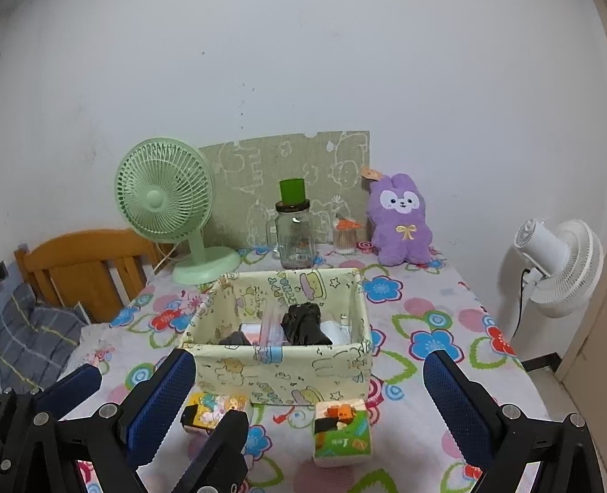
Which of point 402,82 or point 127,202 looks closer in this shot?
point 127,202

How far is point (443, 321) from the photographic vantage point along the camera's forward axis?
0.379 metres

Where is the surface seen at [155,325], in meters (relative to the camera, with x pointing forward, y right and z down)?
(0.437, -0.271, 0.138)

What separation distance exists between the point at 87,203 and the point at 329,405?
91.0 cm

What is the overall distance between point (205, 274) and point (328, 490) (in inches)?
19.47

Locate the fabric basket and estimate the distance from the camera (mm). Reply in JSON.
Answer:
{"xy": [283, 370], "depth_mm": 244}

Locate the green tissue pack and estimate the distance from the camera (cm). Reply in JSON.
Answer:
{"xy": [343, 435], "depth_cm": 21.0}

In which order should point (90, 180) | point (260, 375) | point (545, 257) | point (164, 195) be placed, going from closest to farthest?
point (260, 375), point (164, 195), point (545, 257), point (90, 180)

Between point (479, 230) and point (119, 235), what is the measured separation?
1048mm

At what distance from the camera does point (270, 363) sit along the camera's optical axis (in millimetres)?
242

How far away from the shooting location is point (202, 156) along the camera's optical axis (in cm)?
45.5

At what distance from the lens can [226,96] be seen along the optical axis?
583mm

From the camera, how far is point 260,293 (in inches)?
15.02

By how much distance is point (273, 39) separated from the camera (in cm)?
51.9

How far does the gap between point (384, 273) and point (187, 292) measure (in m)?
0.408

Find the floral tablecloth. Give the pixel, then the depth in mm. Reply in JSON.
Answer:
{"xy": [423, 320], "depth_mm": 388}

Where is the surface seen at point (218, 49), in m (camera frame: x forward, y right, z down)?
(0.529, -0.207, -0.490)

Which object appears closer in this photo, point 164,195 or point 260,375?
point 260,375

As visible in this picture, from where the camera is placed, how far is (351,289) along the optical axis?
1.198ft

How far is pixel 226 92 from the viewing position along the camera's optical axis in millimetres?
579
